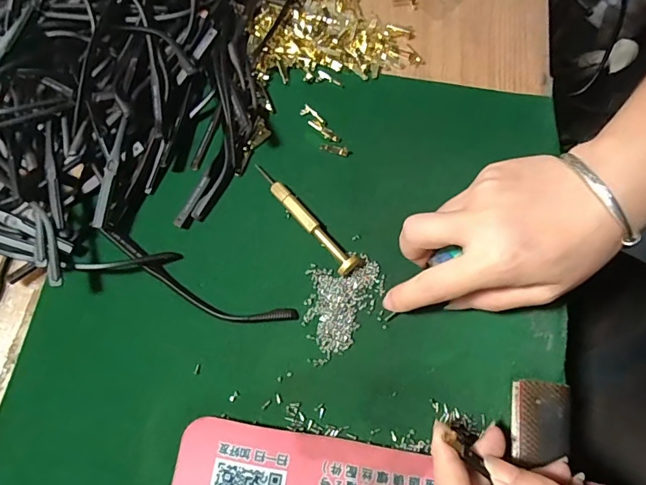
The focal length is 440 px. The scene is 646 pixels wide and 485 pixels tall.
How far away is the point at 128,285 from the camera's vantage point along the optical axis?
0.269 metres

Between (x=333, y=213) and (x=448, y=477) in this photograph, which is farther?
(x=333, y=213)

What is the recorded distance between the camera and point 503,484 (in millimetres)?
210

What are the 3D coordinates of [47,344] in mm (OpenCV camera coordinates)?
(-163, 61, 261)

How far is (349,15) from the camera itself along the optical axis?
33.7 centimetres

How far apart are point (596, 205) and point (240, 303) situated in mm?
196

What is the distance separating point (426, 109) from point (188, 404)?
248 mm

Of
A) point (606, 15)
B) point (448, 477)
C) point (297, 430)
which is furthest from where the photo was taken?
point (606, 15)

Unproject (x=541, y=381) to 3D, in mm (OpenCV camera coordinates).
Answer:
(128, 81, 258)

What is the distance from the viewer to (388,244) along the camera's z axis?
279 millimetres

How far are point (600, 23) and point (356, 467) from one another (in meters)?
1.352

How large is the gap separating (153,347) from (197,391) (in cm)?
3.8

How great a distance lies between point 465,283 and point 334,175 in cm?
11.5

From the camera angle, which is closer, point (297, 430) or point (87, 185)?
point (297, 430)

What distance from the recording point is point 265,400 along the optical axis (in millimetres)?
251

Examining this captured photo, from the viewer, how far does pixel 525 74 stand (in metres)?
0.328

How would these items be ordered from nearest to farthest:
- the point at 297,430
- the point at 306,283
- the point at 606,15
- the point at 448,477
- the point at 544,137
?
1. the point at 448,477
2. the point at 297,430
3. the point at 306,283
4. the point at 544,137
5. the point at 606,15

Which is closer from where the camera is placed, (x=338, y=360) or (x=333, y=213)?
(x=338, y=360)

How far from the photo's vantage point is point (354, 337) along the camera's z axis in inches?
10.38

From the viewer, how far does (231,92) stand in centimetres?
28.3

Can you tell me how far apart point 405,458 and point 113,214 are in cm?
22.3

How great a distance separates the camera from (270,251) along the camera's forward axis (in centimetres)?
28.0

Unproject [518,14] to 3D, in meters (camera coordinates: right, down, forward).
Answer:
(0.154, -0.179, 0.348)
